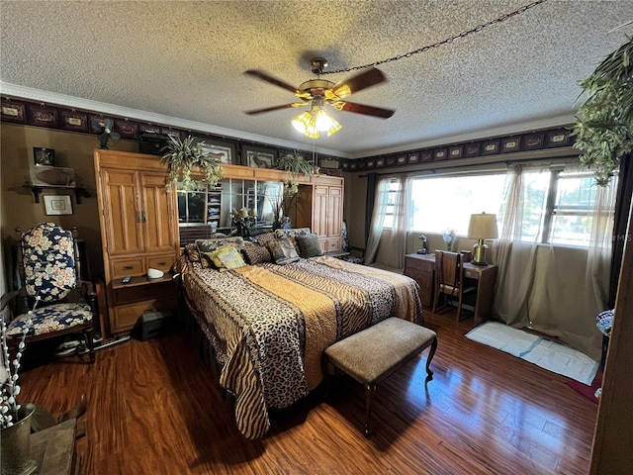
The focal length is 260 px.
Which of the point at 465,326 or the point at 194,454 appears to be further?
the point at 465,326

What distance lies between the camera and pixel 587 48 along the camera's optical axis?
5.52 ft

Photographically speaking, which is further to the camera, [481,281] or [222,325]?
[481,281]

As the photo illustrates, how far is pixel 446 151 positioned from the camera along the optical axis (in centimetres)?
396

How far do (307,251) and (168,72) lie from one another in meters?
2.46

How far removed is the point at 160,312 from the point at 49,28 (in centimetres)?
261

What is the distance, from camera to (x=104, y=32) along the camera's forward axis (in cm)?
161

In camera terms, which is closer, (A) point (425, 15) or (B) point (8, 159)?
(A) point (425, 15)

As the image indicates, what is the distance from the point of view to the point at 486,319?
344cm

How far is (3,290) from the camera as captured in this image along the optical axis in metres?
2.36

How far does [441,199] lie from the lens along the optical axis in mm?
4215

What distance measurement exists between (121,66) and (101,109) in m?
1.16

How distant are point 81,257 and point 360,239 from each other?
4467 millimetres

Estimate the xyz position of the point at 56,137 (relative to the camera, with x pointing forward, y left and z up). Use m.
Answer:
(2.71, 2.75, 1.06)

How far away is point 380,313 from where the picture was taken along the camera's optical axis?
2.40 meters

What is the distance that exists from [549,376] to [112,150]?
15.8ft

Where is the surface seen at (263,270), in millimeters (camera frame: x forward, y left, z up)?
(2932, 606, -380)

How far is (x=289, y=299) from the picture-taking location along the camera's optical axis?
208 cm

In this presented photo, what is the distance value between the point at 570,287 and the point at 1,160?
20.3ft

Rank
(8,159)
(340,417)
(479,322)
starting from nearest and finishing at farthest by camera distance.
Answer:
(340,417) → (8,159) → (479,322)

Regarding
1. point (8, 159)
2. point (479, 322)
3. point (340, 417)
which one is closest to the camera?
point (340, 417)

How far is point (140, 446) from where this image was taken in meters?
1.59

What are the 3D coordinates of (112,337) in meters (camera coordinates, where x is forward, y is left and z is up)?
(2.79, 2.22, -1.09)
